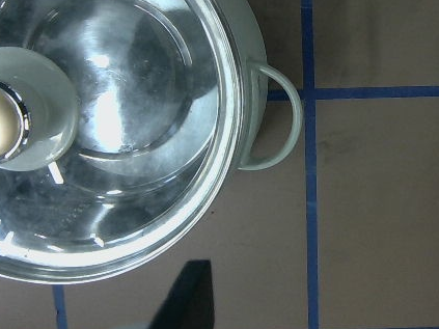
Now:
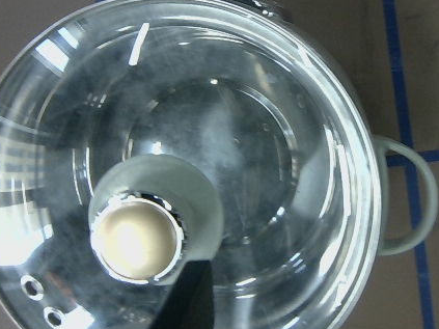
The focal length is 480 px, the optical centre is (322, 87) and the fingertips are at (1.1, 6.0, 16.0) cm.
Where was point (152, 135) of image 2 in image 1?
[51, 42]
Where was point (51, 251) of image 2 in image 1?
out of view
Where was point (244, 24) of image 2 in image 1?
out of view
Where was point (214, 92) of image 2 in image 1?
[117, 8]
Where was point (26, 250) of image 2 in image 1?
out of view
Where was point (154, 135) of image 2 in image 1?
[53, 42]
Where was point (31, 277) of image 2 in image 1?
out of view
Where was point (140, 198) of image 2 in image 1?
out of view
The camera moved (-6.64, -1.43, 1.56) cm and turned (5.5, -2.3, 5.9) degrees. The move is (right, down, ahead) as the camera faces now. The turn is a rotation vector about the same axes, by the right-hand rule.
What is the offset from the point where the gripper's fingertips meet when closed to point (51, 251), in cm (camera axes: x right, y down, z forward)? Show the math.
Same point in image 1: out of view, so can't triangulate
Depth by eye ~ 29.9 cm
Right of the camera = (x - centre x) * depth / focal length = (51 - 322) * 29.9 / 480 = -16.9 cm
Down from the camera = (y - centre y) * depth / focal length = (251 - 87) * 29.9 / 480 = 10.2 cm
From the fingertips = (right, down, depth) - fingertips = (-16.9, 10.2, 29.9) - (1.1, 6.0, 16.0) = (-18.0, 4.2, 13.9) cm
Is that point where the fingertips would close? no
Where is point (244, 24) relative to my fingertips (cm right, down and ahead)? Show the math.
Same point in image 1: out of view, so can't triangulate
Depth by eye ~ 28.2 cm
Right of the camera = (x - centre x) * depth / focal length = (244 - 322) * 28.2 / 480 = -4.6 cm
Down from the camera = (y - centre y) * depth / focal length = (24 - 87) * 28.2 / 480 = -3.7 cm
From the fingertips = (right, down, depth) - fingertips = (-4.6, -3.7, 28.2) - (1.1, 6.0, 16.0) = (-5.7, -9.7, 12.2) cm
Is that point where the fingertips would close? no
